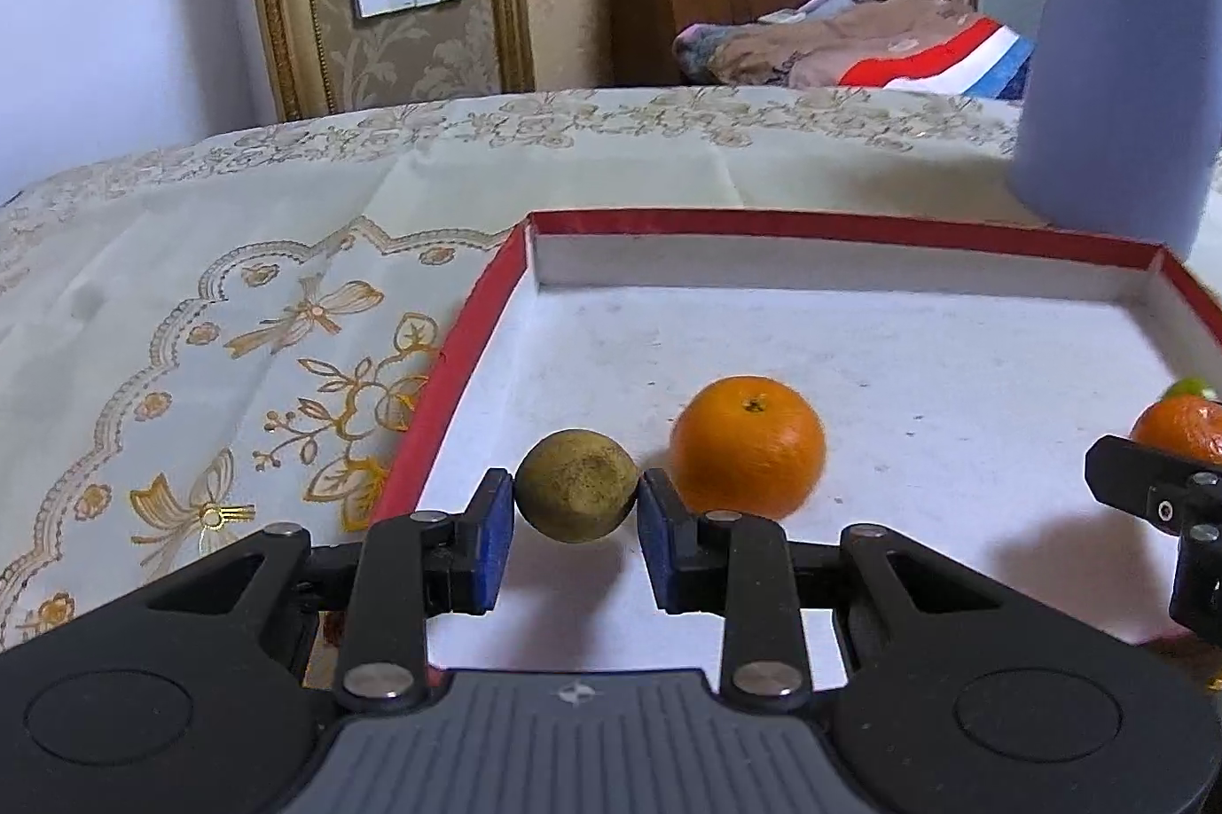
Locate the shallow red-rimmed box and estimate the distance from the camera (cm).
457,348, 20 centimetres
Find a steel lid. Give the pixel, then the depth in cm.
I don't see any steel lid in this image.
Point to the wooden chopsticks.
I don't see any wooden chopsticks in this image.
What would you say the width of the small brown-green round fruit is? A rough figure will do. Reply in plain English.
Close to 3 centimetres.
